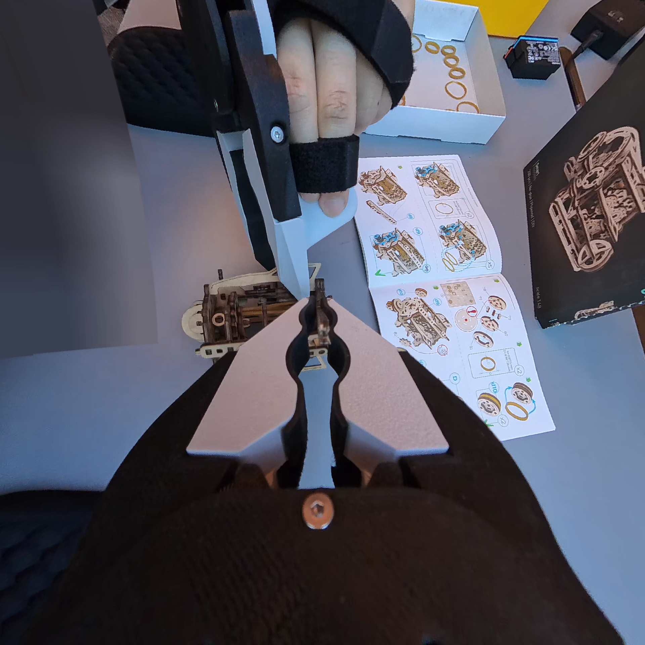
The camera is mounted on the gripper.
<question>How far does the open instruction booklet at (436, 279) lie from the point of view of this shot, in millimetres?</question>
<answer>Somewhere near 269 mm.</answer>
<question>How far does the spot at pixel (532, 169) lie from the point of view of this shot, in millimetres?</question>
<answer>Somewhere near 305 mm.</answer>
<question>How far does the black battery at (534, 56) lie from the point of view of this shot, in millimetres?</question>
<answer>Somewhere near 347 mm.</answer>
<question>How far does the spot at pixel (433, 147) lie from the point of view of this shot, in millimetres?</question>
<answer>Somewhere near 317 mm.</answer>
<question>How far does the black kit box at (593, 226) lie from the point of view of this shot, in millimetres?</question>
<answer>Somewhere near 222 mm.</answer>
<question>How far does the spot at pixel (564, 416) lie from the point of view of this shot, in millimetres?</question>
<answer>Somewhere near 243 mm.</answer>
